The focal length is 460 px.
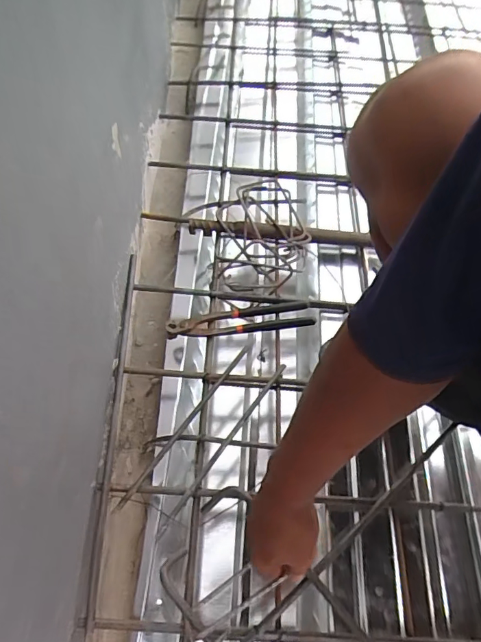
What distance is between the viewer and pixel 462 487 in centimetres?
66.5

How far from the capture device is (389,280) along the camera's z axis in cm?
28.3

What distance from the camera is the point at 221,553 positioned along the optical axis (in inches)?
31.57

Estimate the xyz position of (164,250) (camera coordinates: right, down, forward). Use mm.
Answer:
(-148, -137, 887)

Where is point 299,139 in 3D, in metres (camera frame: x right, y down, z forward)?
(0.125, -0.383, 0.971)

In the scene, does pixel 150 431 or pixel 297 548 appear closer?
pixel 297 548

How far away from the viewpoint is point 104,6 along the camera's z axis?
79.8 cm

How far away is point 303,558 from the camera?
0.432 m

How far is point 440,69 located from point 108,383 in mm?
514

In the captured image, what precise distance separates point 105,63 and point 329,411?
99.9cm

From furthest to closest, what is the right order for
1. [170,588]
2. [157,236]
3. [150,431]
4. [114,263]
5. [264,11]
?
1. [264,11]
2. [157,236]
3. [150,431]
4. [114,263]
5. [170,588]

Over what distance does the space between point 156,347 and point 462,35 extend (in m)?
1.113

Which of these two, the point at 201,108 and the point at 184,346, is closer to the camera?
the point at 184,346

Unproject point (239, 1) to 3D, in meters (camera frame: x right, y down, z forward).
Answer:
(-0.003, -0.828, 1.192)

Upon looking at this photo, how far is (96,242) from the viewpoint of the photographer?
1.918 feet

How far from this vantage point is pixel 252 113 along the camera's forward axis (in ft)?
3.727

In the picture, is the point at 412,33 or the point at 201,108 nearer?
the point at 201,108

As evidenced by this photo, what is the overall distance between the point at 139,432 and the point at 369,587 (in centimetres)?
37.4

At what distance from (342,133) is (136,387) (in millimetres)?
678

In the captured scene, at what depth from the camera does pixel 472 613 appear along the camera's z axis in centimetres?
59.5

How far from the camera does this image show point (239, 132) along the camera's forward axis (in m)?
0.999

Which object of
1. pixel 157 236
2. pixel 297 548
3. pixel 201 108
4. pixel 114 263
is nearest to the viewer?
pixel 297 548

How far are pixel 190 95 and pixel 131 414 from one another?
2.405 feet
